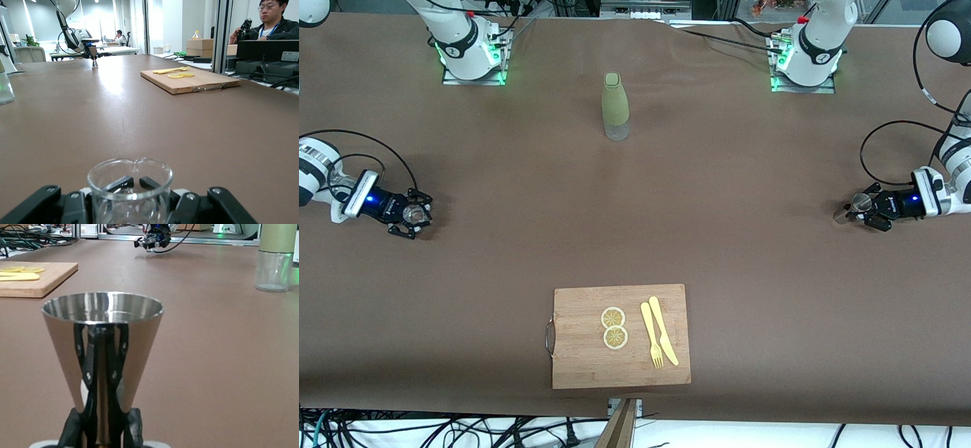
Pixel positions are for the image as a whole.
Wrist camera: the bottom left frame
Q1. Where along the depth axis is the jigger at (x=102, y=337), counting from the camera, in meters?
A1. 0.11 m

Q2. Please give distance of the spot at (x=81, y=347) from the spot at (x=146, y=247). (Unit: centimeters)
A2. 119 cm

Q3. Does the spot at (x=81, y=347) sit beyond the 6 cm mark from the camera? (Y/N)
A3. Y

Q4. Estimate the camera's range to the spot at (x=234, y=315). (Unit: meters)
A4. 0.54 m

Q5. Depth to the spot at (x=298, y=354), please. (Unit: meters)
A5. 0.40 m

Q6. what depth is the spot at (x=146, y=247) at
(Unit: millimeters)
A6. 1252 mm

